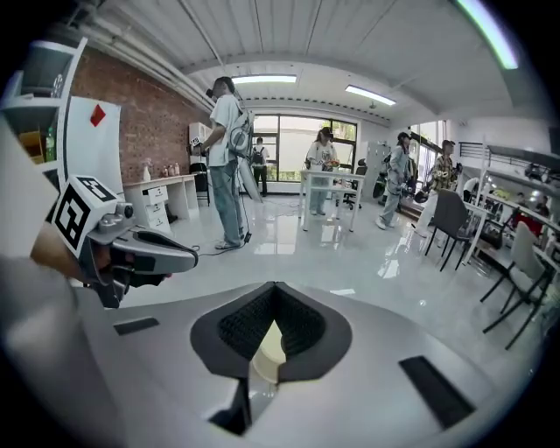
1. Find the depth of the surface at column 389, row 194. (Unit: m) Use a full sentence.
The distance between the lens and the surface at column 389, row 194 is 1.753 m.
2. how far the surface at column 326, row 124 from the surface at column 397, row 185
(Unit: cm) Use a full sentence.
In the real scene, the surface at column 326, row 124 and the surface at column 397, row 185 are separated by 322.1 cm, point to point.
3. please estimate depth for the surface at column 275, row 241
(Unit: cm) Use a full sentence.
The surface at column 275, row 241 lies at roughly 149.0 cm from the camera.
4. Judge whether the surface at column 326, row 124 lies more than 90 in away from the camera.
yes
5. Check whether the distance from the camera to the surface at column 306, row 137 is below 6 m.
yes
